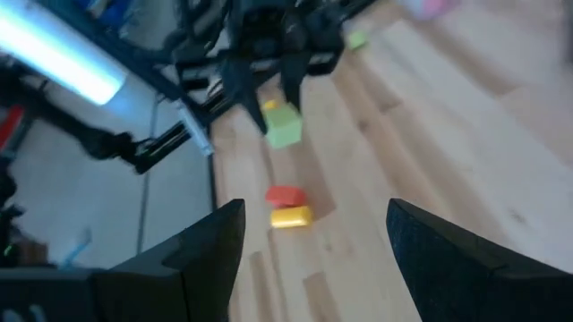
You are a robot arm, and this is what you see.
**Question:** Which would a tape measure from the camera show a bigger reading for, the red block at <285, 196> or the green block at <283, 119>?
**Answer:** the red block

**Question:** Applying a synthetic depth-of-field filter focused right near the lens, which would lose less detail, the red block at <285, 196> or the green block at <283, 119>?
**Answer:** the green block

